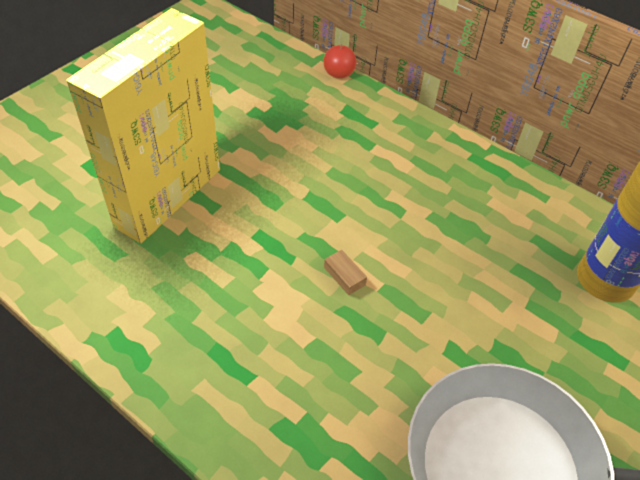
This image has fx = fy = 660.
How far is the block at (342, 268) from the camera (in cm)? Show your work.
True size: about 6.3 cm
Edges: (331, 256), (359, 288)
Apparent size = sqrt((359 - 331)^2 + (288 - 256)^2) = 43 px
Depth = focal length * true size / apparent size = 660 * 6.3 / 43 = 96.7 cm
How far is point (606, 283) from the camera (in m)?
0.94
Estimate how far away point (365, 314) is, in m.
0.94
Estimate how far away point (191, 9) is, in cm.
138.9
